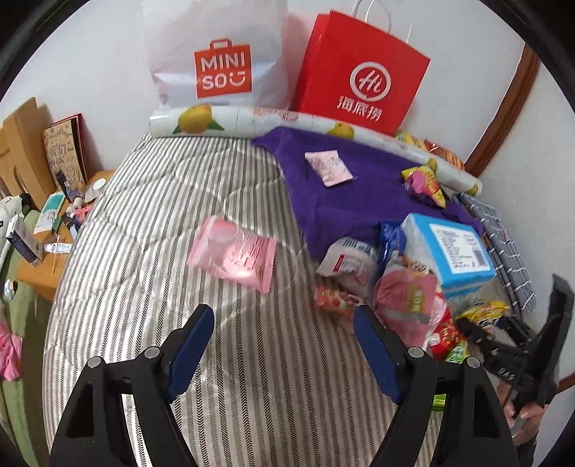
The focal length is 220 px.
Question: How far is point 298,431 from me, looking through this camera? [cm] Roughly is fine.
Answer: 12 cm

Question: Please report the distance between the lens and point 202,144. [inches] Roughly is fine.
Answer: 12 in

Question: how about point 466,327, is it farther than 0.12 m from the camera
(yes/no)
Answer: Yes

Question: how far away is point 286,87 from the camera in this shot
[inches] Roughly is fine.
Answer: 13 in

